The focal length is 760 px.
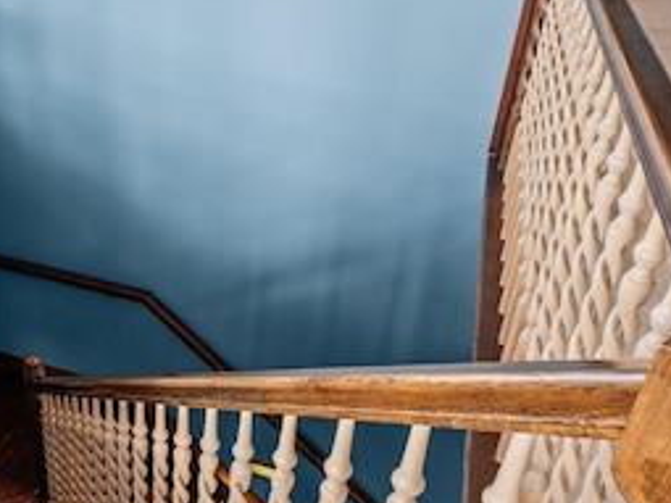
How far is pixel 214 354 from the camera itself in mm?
3844

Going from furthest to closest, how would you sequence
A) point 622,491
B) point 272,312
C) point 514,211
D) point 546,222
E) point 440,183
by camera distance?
point 272,312
point 440,183
point 514,211
point 546,222
point 622,491

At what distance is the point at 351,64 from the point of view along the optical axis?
9.74 feet

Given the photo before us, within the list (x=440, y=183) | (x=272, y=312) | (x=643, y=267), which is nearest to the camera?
(x=643, y=267)

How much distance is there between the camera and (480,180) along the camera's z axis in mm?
2977

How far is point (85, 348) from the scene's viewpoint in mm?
4223

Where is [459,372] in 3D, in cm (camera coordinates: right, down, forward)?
(11, 12, 83)

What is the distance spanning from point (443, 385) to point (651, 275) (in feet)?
1.15

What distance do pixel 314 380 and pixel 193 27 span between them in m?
2.39

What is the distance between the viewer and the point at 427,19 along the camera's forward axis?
2.81 m

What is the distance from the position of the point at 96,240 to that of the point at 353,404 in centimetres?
312

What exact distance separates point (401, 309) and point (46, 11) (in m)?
2.02

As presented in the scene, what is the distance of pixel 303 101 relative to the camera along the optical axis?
3111 mm

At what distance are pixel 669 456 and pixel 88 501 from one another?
2319mm

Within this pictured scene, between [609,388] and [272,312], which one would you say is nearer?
[609,388]

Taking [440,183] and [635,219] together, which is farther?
[440,183]

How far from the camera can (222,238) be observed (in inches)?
141

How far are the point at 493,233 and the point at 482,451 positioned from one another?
1.15 m

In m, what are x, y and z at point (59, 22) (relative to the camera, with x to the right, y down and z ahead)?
(-1.24, -1.04, 3.19)

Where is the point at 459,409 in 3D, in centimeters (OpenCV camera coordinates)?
(11, 16, 84)

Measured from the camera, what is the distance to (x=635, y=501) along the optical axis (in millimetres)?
633

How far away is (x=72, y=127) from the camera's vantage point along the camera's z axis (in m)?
3.47
